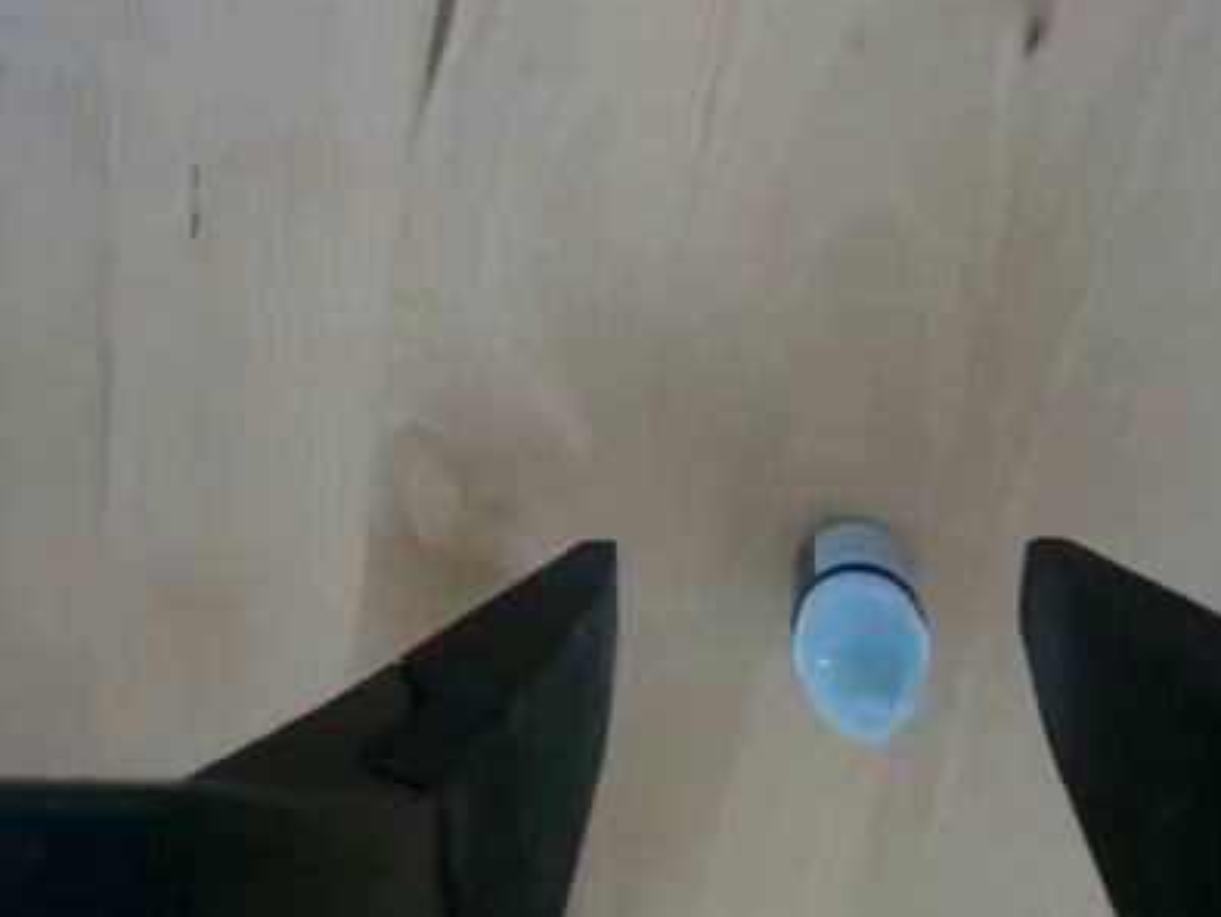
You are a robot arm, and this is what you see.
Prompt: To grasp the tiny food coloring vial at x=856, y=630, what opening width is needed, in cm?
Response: roughly 1.7 centimeters

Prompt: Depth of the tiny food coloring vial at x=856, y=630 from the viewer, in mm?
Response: roughly 128 millimeters

